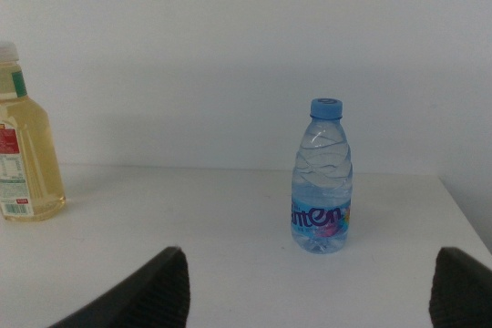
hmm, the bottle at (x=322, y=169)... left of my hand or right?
right
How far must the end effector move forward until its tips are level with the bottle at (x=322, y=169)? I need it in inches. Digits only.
11.8
